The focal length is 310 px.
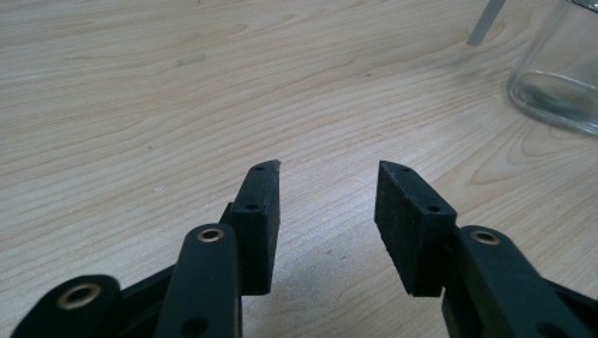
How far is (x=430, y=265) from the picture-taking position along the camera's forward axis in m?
0.078

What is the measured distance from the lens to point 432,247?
7.6 centimetres

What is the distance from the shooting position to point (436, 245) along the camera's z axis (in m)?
0.076
